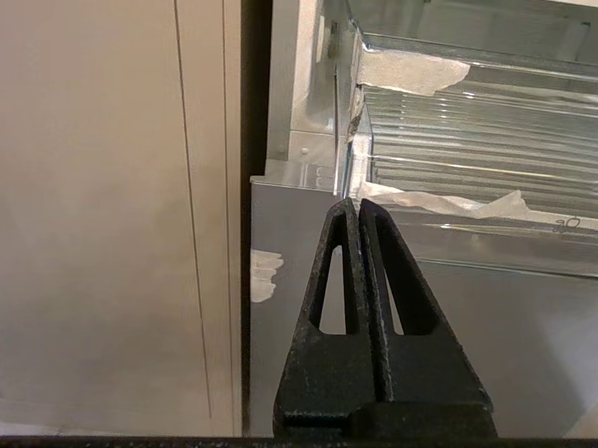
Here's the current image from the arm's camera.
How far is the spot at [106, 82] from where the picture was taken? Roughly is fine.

It's about 0.50 meters away.

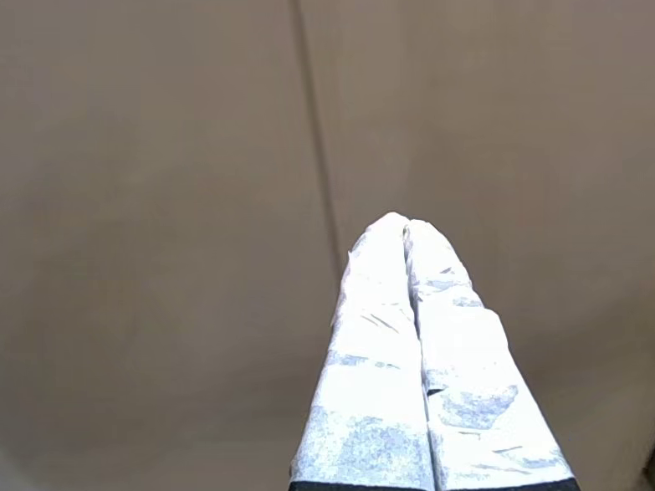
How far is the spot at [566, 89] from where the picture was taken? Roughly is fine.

It's about 0.53 meters away.

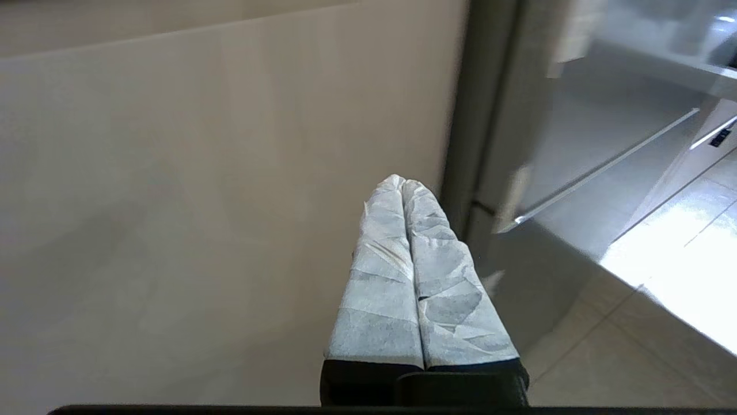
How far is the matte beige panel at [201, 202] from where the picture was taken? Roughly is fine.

It's about 0.32 meters away.

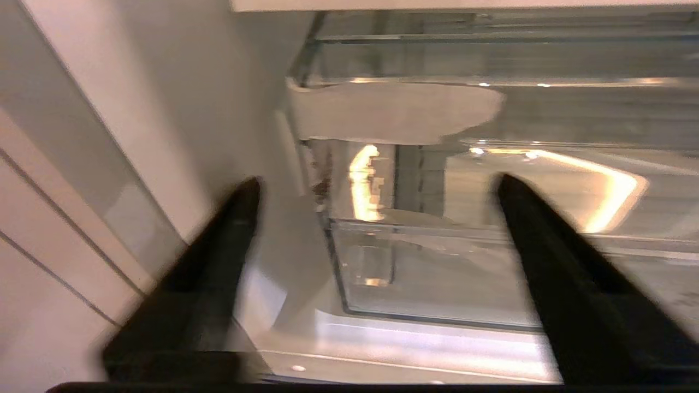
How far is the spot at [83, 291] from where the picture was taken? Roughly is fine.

It's about 0.25 meters away.

